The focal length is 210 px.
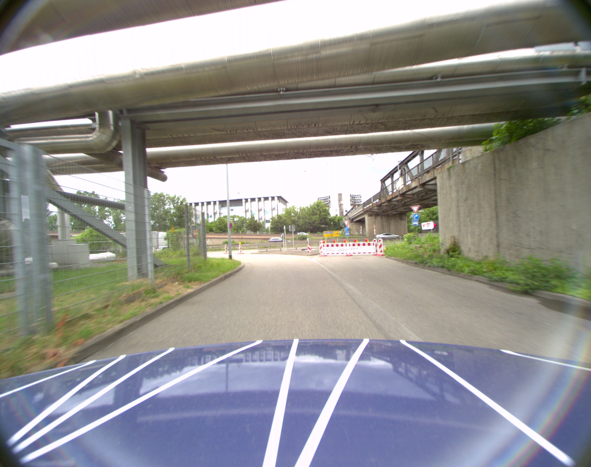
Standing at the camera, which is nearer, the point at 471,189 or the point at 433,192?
the point at 471,189

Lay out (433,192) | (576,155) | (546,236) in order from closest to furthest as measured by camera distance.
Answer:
1. (576,155)
2. (546,236)
3. (433,192)

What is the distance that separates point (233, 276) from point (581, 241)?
33.3 feet

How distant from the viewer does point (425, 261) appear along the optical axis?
9.94 m

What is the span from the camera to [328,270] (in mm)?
10448

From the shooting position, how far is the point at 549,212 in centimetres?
547

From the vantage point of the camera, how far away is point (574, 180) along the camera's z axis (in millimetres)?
4921

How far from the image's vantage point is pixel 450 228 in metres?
9.12

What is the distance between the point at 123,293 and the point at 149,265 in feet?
2.51

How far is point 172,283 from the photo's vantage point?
6313 mm

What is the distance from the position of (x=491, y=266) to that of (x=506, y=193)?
251 cm

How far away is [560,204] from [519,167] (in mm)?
1536

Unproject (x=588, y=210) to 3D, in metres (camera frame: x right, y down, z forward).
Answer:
(6.63, -0.58, 4.72)

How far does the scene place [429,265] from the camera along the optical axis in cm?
860

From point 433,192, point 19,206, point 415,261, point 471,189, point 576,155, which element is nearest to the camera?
point 19,206

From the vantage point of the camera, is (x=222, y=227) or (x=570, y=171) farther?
(x=222, y=227)

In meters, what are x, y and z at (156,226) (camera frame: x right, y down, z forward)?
(-3.79, -0.25, 5.60)

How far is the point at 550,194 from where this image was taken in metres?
5.41

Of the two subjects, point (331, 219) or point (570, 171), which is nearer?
point (570, 171)

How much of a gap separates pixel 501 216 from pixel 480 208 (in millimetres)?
874

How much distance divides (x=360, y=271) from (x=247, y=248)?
26944 mm

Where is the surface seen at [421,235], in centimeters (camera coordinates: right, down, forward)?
(1195, -1, 1994)

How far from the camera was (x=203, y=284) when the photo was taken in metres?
6.72
